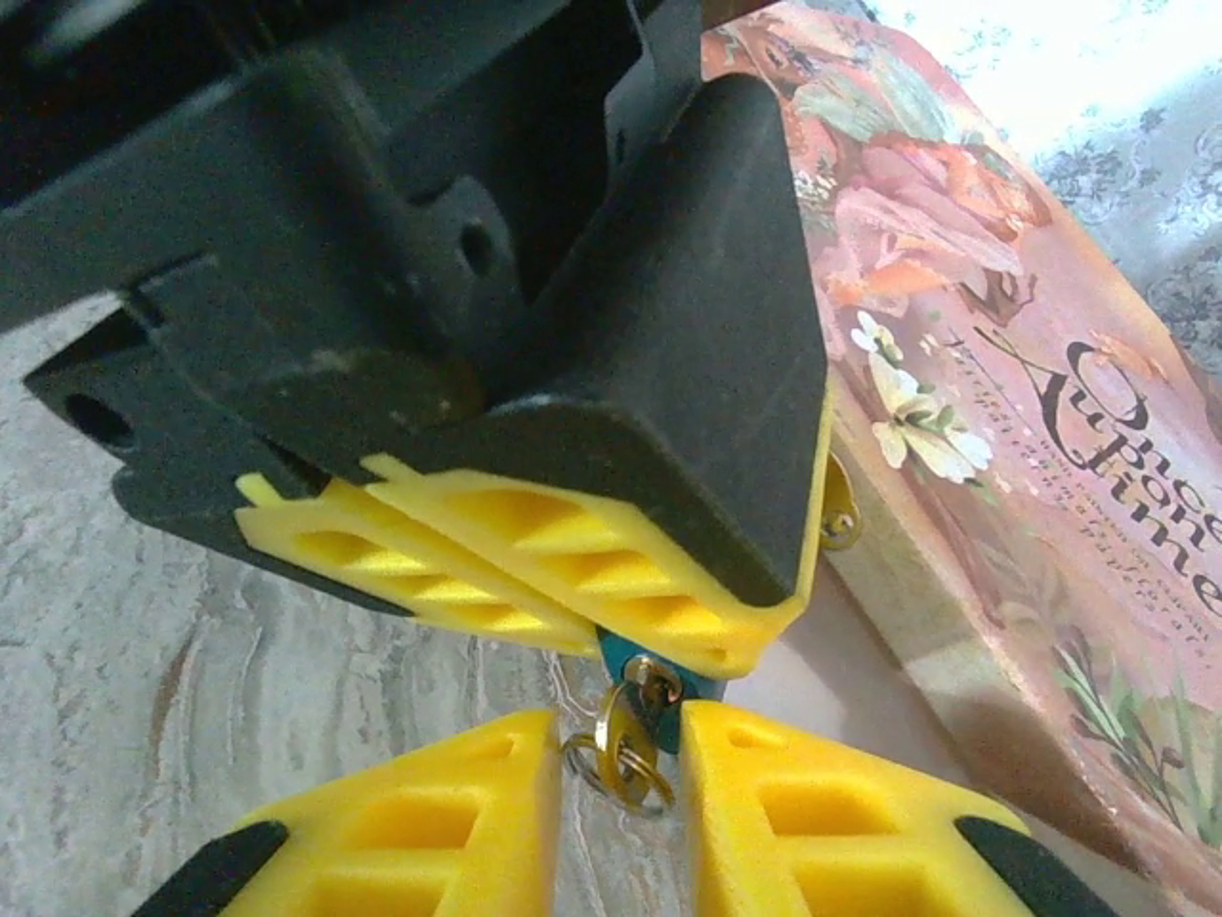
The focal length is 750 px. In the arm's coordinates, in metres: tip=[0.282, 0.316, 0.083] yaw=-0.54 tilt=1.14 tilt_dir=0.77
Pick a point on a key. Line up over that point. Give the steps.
Key: pixel (621, 736)
Going straight down, the gripper lands at: (622, 741)
Gap right in the picture: about -0.001 m
Gap up in the picture: about 0.000 m
Picture right, in the arm's axes = (cos(yaw), sin(yaw)) = (cos(-0.54), sin(-0.54)) = (0.858, -0.514)
Picture up, in the arm's axes = (-sin(yaw), cos(yaw)) = (0.514, 0.858)
Move = gap right * picture right + gap up * picture up = -0.001 * (0.858, -0.514) + 0.000 * (0.514, 0.858) = (-0.001, 0.001) m
Goal = tip + move = (0.282, 0.316) + (-0.001, 0.001) = (0.281, 0.317) m
Distance to move = sqrt((-0.001)^2 + 0.001^2) = 0.001 m
Lined up already (within 0.02 m)? 0.001 < 0.02, so yes
